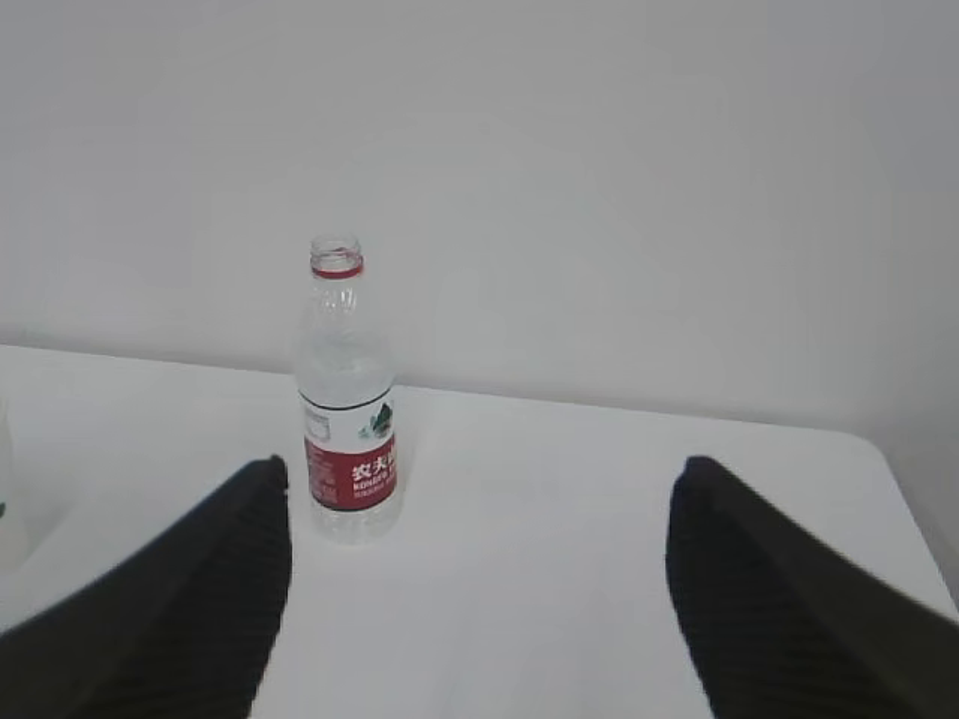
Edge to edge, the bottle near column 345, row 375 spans 5.7 centimetres.
